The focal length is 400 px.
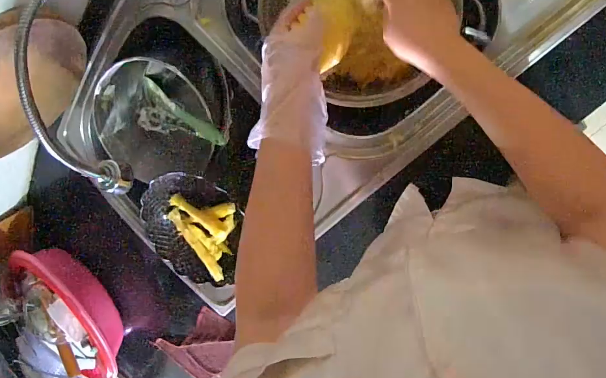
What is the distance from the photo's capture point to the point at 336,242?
542 mm

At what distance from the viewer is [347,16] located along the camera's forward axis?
45.7 centimetres

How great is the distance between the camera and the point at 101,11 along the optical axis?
1.738 ft

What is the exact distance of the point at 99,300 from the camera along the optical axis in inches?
32.93

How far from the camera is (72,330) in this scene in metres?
0.687

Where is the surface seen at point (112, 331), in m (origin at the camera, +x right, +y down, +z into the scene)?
(-0.477, 0.333, 0.854)

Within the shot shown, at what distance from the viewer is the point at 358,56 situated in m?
0.572

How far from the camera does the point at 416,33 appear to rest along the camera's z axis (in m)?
0.371

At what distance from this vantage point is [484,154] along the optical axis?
1.442 ft

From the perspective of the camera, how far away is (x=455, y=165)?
0.455 m
